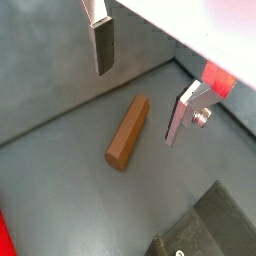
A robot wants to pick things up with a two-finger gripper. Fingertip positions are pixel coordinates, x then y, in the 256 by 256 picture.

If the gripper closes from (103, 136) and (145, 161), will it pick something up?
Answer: Yes

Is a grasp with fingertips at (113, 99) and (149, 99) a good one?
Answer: No

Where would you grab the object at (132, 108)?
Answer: [[116, 126], [144, 142]]

